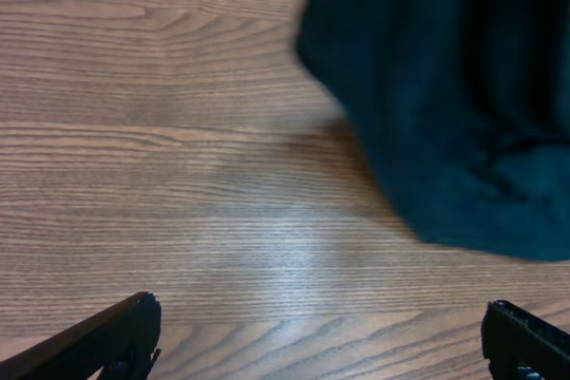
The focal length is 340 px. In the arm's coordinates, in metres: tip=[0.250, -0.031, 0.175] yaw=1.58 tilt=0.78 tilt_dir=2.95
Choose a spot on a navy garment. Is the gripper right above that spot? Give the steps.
Navy garment: at (497, 175)
Spot straight below the gripper: (275, 301)
Gap right in the picture ≈ 0.205 m
Gap up in the picture ≈ 0.118 m
Picture right, in the arm's axes = (cos(yaw), sin(yaw)) = (cos(1.58), sin(1.58)) = (-0.009, 1.000)
Picture up, in the arm's axes = (-sin(yaw), cos(yaw)) = (-1.000, -0.009)
Move = gap right * picture right + gap up * picture up = 0.205 * (-0.009, 1.000) + 0.118 * (-1.000, -0.009) = (-0.120, 0.204) m
New position = tip + move = (0.250, -0.031) + (-0.120, 0.204) = (0.130, 0.173) m
Distance to move = sqrt((-0.120)^2 + 0.204^2) = 0.237 m
Lined up (within 0.02 m)? 0.237 >= 0.02, so no
